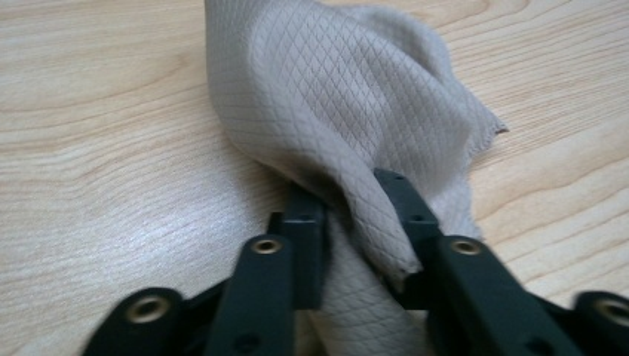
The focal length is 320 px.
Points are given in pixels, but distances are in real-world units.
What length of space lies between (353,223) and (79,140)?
0.346 feet

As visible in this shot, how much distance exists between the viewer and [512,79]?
0.534 feet

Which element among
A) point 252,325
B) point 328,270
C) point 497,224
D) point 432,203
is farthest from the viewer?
point 497,224

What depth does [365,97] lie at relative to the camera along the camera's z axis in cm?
9.2

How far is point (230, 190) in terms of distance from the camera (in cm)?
11.6

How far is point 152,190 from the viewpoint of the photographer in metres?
0.112

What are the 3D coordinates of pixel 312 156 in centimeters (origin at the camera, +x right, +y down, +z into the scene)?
(-0.1, -0.5, 7.7)

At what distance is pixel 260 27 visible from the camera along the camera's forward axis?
84 millimetres

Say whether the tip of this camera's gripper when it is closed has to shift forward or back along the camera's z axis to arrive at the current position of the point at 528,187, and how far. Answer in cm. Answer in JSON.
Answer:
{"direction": "forward", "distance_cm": 2.2}

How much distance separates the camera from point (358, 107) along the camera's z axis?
91 millimetres

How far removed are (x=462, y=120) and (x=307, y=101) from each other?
0.154 feet

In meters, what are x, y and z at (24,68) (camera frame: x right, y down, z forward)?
(-0.116, -0.044, 0.128)

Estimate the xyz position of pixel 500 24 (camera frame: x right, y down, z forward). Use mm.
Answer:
(107, -88, 183)

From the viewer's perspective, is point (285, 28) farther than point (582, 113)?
No

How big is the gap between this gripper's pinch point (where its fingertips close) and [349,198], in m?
0.035

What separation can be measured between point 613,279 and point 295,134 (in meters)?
0.132

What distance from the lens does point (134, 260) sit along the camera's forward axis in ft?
0.330

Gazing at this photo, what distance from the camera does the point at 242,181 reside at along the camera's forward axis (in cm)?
11.8

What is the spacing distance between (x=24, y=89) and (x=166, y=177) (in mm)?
69

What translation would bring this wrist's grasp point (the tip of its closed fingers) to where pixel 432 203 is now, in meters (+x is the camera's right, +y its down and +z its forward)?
(0.028, 0.006, -0.009)

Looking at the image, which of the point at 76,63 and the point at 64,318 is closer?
the point at 64,318

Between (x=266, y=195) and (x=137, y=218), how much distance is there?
0.043 m

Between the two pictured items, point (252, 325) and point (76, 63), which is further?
point (76, 63)

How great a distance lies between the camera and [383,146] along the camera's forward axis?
0.312 ft

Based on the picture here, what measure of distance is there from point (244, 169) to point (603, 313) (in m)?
0.103

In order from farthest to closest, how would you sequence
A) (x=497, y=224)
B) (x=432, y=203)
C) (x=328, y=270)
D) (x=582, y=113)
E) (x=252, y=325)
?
(x=582, y=113)
(x=497, y=224)
(x=432, y=203)
(x=328, y=270)
(x=252, y=325)

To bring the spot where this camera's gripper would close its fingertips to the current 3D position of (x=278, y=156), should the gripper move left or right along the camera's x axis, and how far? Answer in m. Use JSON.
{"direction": "left", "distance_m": 0.019}
